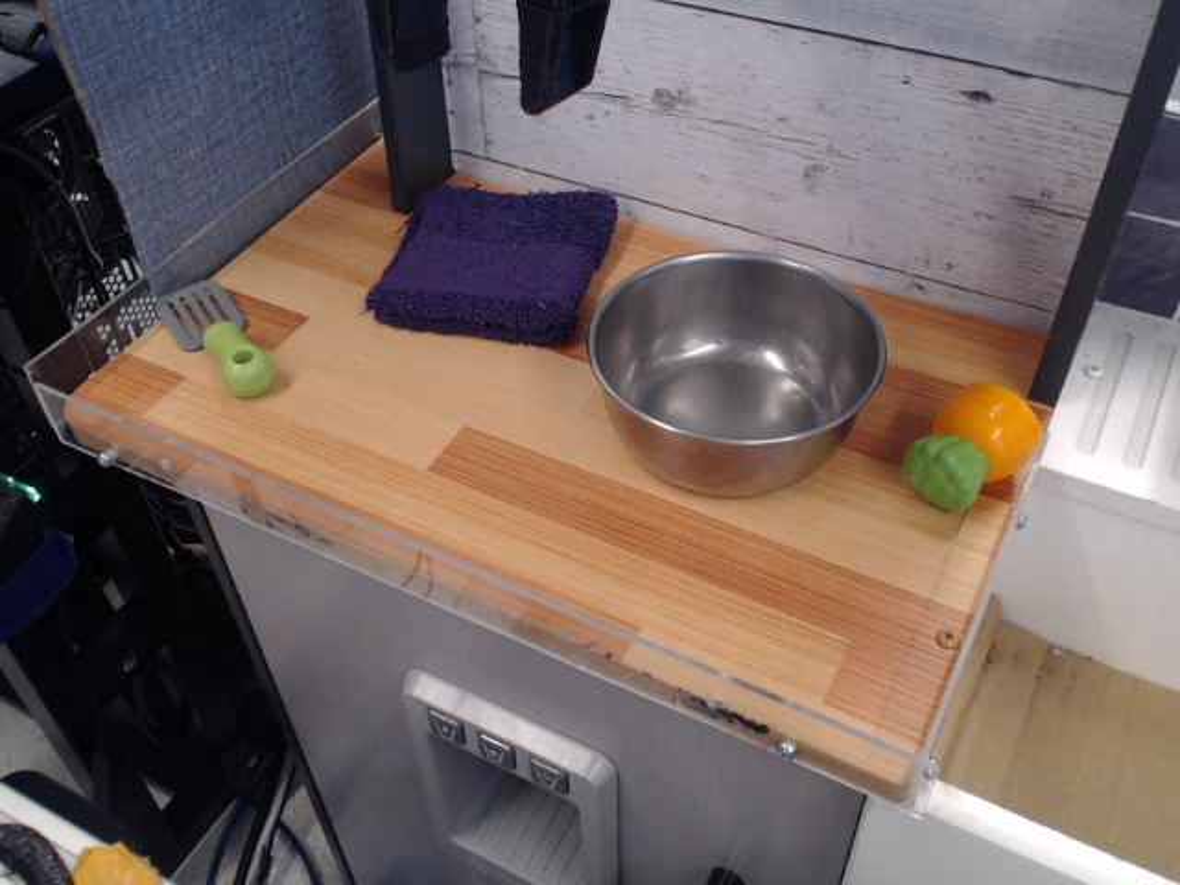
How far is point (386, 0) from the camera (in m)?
0.343
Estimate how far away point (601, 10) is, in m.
0.327
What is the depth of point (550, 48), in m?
0.316
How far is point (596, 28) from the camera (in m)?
0.331
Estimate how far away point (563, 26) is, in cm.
31.2
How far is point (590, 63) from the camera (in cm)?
33.9
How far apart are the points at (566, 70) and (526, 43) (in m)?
0.021
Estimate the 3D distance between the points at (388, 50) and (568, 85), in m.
0.062
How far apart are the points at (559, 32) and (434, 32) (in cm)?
7.0
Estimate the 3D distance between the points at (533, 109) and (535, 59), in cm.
1.6
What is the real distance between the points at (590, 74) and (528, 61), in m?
0.025
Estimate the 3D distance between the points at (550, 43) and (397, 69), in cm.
6.7
